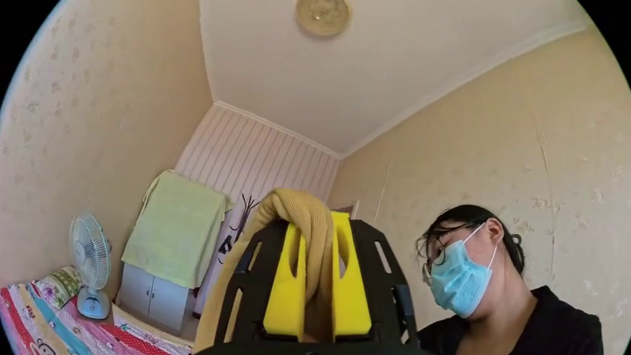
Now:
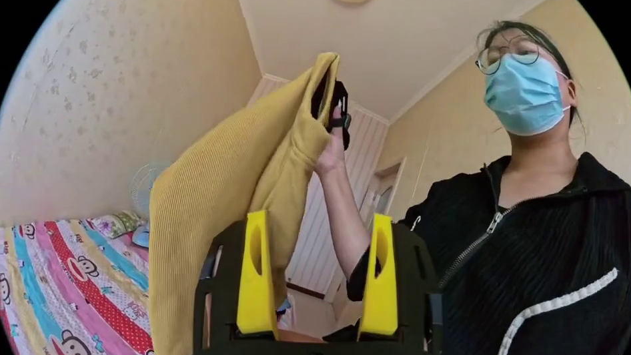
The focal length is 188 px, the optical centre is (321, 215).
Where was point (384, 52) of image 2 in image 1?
[343, 93]
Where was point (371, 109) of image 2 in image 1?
[323, 144]
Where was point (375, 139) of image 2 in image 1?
[326, 176]
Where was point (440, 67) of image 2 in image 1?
[397, 111]
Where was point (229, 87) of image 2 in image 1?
[177, 118]
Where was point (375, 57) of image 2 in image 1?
[334, 97]
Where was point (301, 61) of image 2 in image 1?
[257, 92]
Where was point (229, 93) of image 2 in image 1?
[177, 124]
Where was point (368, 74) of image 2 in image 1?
[324, 112]
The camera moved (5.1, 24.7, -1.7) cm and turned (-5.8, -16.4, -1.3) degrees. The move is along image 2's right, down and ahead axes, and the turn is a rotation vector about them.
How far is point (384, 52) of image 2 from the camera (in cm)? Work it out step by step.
In image 1: (343, 93)
Lens distortion: too large to triangulate
Depth by eye ≈ 127.2 cm
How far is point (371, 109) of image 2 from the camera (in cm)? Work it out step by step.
In image 1: (323, 144)
Lens distortion: too large to triangulate
Depth by eye ≈ 226.2 cm
